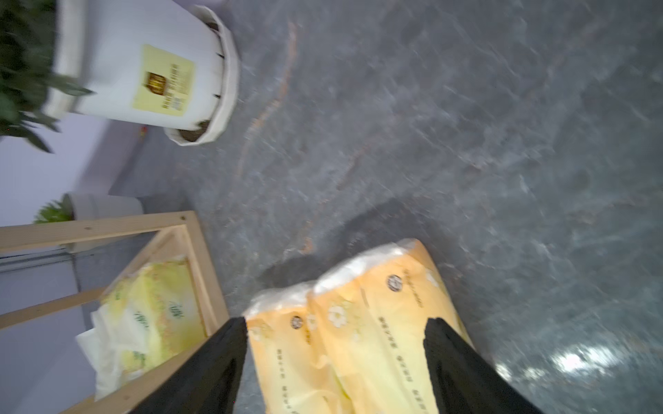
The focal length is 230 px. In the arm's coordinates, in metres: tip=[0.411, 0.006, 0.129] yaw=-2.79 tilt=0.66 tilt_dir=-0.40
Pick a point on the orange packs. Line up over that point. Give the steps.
Orange packs: at (358, 323)
Spot straight below the gripper: (390, 274)
Gap right in the picture ≈ -0.022 m
Gap up in the picture ≈ -0.038 m
Picture right, in the arm's axes = (cos(yaw), sin(yaw)) = (cos(-2.79), sin(-2.79)) = (-0.939, -0.344)
Picture up, in the arm's axes = (-sin(yaw), cos(yaw)) = (0.344, -0.939)
Move = gap right × picture right + gap up × picture up = -0.022 × (-0.939, -0.344) + (-0.038) × (0.344, -0.939) = (0.008, 0.043) m
Target = tip + move = (0.411, 0.006) + (0.008, 0.043) = (0.419, 0.049) m
Distance to move = √(0.008² + 0.043²) = 0.044 m
Lined up already (within 0.02 m)? 0.044 ≥ 0.02, so no
